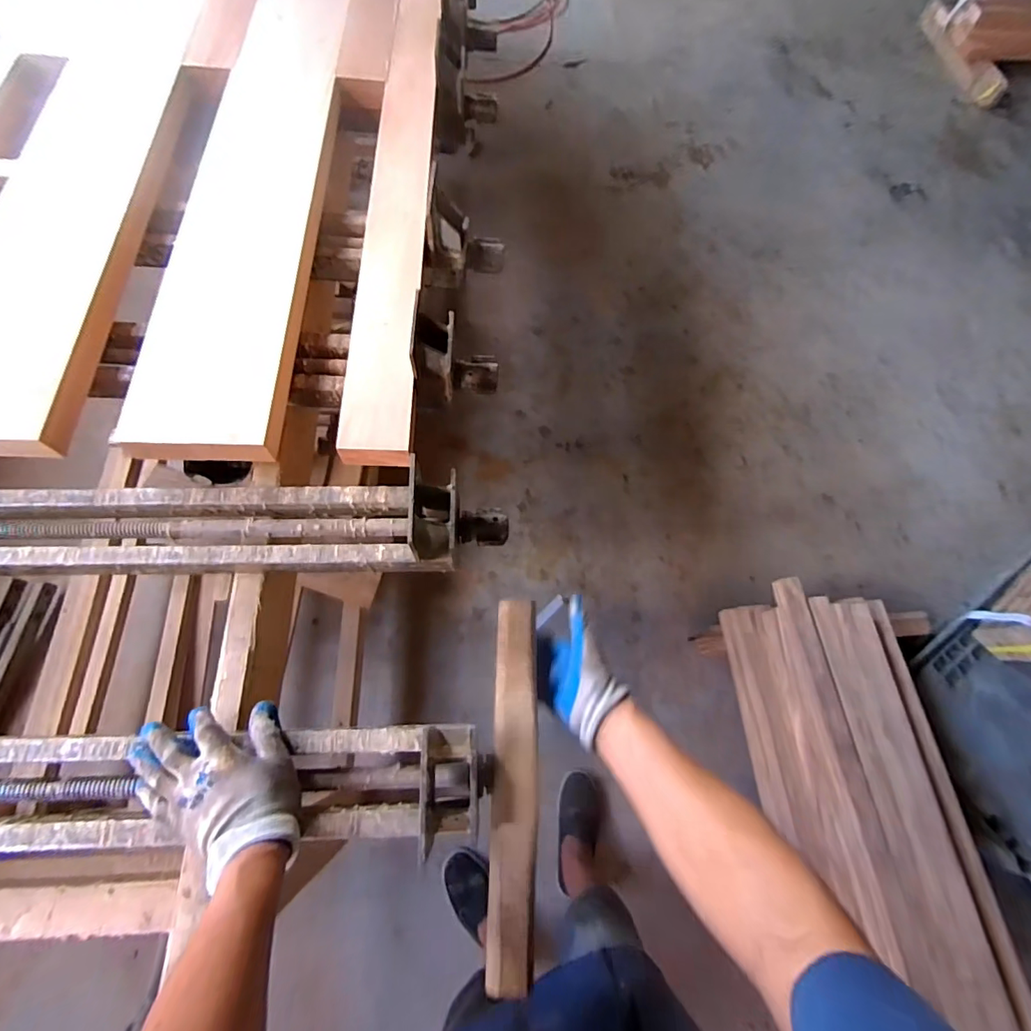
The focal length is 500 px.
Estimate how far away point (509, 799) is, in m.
0.540
